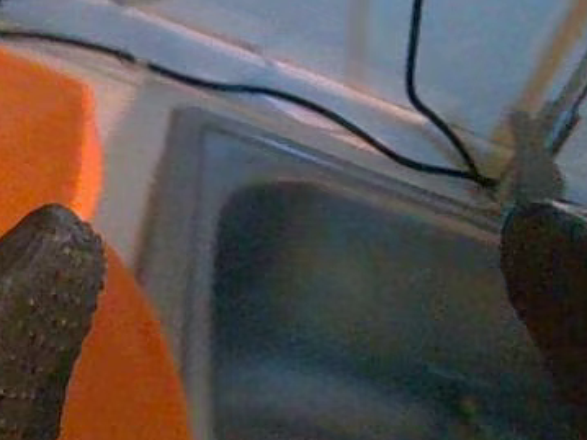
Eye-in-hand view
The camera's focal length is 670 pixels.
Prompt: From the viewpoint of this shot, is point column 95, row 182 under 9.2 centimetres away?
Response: No.

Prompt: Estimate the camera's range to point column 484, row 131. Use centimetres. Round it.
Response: 53

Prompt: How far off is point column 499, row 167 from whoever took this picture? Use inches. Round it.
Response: 21

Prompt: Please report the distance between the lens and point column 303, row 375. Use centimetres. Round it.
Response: 48

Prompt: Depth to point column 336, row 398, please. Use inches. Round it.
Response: 20

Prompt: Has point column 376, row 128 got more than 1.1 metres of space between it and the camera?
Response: No.

